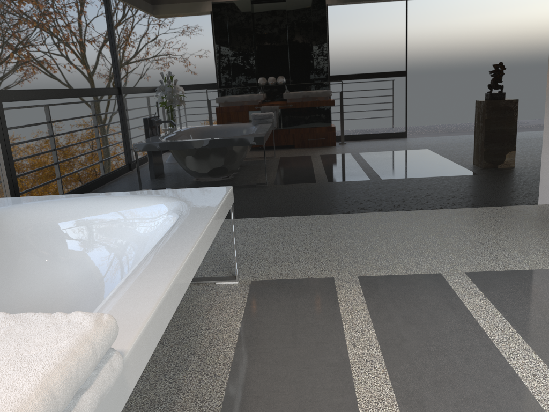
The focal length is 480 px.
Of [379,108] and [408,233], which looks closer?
[408,233]

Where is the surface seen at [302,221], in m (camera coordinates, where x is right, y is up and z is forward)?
(0.21, -0.15, 3.52)

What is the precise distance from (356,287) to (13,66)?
9.68ft

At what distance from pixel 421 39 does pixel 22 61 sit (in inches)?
113

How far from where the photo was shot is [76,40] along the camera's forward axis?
11.2ft

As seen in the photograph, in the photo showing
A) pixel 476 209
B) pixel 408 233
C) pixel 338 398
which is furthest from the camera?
pixel 476 209

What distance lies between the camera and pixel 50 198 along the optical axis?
94.7 inches

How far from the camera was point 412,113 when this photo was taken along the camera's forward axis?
11.3ft

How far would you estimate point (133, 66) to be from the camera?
3451 millimetres

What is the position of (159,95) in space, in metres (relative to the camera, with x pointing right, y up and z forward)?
(-0.84, 0.78, 3.49)

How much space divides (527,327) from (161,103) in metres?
2.74

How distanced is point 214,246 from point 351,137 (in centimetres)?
130

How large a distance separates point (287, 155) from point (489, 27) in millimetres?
1653

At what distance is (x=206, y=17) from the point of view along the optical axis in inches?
132

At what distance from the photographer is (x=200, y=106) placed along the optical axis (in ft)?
11.5

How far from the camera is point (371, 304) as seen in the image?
2152mm

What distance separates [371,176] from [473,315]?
1.71m

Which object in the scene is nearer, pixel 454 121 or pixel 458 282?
pixel 458 282

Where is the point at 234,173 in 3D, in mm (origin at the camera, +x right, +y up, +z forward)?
(-307, 214, 3606)

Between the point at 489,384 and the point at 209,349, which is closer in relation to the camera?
the point at 489,384

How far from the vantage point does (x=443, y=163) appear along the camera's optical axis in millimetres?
3515

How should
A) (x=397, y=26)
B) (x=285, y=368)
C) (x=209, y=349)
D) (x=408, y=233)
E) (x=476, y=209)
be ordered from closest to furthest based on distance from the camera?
(x=285, y=368), (x=209, y=349), (x=408, y=233), (x=397, y=26), (x=476, y=209)

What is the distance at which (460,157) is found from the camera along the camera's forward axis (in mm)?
3497
